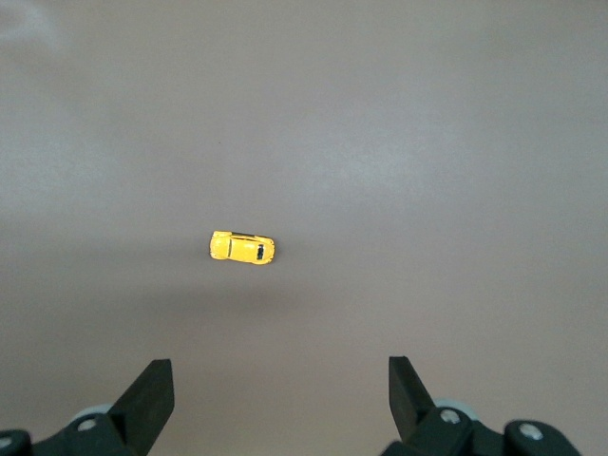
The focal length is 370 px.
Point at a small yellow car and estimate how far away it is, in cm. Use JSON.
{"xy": [252, 249], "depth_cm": 58.2}
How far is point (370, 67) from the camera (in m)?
0.595
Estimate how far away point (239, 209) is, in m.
0.615
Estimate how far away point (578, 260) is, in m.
0.619
